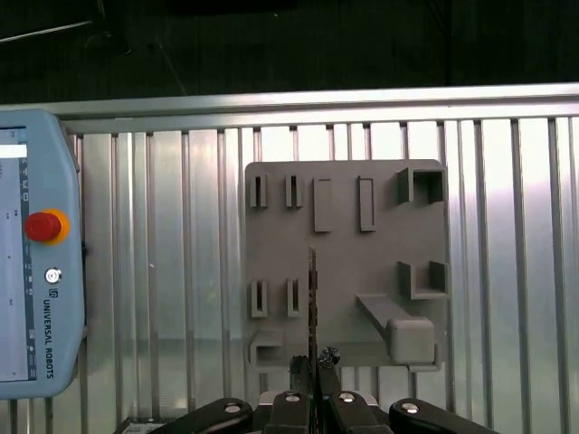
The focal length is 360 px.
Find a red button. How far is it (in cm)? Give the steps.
Location: (42, 226)
Edges: (43, 212), (43, 241)
Apparent size = 241 − 212 = 29 px
Real size ≈ 2.8 cm
Depth = focal length × real size / apparent size = 360 × 2.8 / 29 = 34.8 cm
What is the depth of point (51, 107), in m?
0.392
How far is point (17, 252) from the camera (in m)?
0.363
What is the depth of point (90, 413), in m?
0.389
